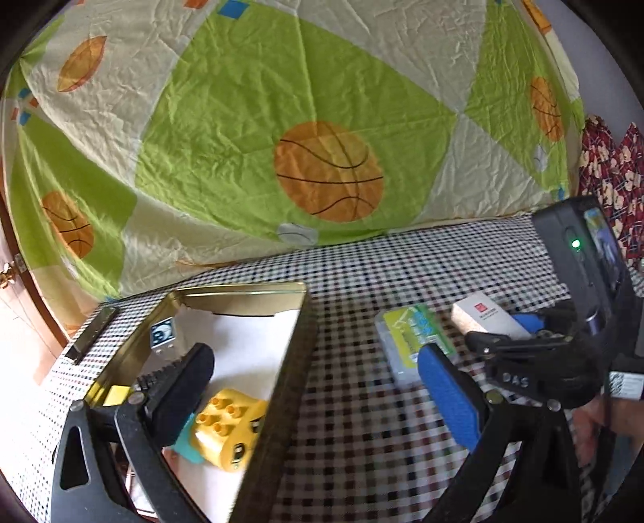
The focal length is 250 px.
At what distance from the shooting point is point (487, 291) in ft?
0.81

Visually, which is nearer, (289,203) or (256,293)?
(256,293)

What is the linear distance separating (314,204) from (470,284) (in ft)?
0.80

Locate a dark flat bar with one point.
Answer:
[91, 338]

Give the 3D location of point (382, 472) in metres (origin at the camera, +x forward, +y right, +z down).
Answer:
(0.121, 0.045, 0.132)

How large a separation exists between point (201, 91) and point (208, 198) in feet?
0.55

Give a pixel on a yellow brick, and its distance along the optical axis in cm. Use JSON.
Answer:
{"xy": [226, 427], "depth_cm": 12.8}

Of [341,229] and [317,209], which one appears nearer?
[317,209]

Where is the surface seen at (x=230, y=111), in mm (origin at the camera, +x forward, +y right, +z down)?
(268, -116, -225)

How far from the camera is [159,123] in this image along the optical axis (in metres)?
0.26

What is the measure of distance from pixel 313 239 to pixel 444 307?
0.24m

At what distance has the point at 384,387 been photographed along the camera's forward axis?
183 mm

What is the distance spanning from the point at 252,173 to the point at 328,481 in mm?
358

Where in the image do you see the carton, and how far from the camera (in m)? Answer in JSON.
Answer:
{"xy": [483, 314], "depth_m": 0.185}

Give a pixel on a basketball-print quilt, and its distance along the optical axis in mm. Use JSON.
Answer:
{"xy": [322, 161], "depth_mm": 321}

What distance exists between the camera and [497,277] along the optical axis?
10.24 inches

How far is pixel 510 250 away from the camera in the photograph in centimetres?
30.2

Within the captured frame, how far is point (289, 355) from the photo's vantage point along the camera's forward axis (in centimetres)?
17.0

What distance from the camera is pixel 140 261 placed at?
0.37 meters

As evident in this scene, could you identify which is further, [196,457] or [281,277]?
[281,277]

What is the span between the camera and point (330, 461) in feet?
0.45
